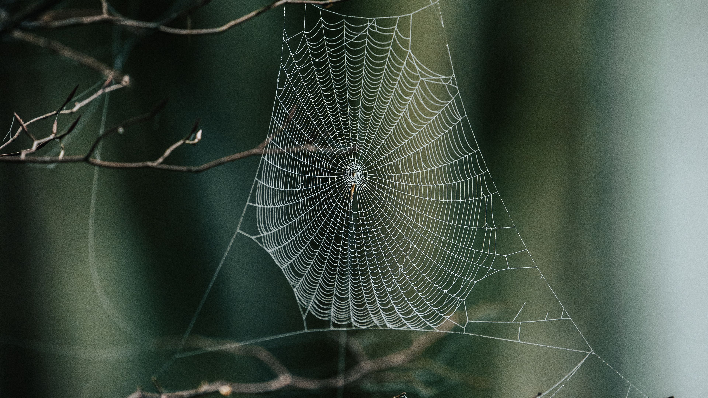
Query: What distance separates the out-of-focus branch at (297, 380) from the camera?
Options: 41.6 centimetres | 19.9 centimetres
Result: 41.6 centimetres
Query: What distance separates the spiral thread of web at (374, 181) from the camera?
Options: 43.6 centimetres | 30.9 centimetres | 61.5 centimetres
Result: 43.6 centimetres
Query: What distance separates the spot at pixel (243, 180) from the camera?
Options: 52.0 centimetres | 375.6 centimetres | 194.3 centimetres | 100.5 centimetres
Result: 52.0 centimetres
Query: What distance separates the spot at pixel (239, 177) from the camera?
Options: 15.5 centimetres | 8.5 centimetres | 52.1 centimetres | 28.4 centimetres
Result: 52.1 centimetres
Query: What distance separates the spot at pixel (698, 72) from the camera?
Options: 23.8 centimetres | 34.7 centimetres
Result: 34.7 centimetres
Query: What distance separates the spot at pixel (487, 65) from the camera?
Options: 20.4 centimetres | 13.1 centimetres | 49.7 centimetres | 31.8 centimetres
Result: 49.7 centimetres
